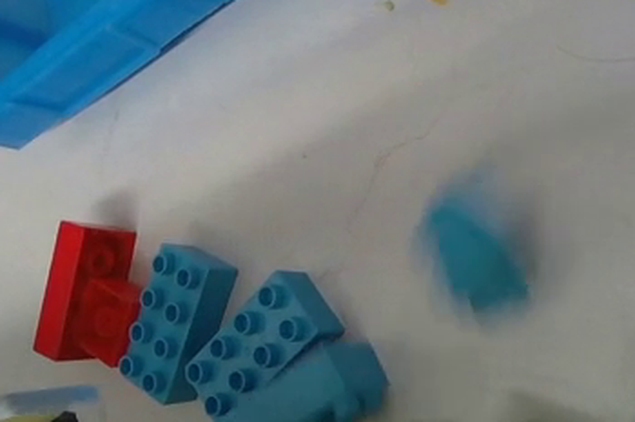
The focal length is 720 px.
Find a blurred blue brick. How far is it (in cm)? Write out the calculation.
Position in the image: (478, 254)
Endpoints: (449, 187), (505, 308)
Size in pixels = sqrt((505 - 449)^2 + (308 - 187)^2) = 133 px
Physical size ≈ 4.9 cm
Distance from the camera = focal length * physical size / size in pixels = 720 * 4.9 / 133 = 26.5 cm
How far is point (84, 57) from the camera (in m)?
0.317
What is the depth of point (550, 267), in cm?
24.1
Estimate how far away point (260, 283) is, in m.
0.307
